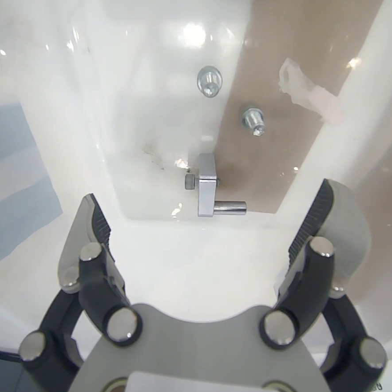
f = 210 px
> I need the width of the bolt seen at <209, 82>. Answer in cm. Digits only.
1.4
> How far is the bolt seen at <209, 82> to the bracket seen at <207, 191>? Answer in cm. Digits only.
6.3
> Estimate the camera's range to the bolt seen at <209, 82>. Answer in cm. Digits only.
11.0
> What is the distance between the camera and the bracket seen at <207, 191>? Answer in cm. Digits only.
13.4
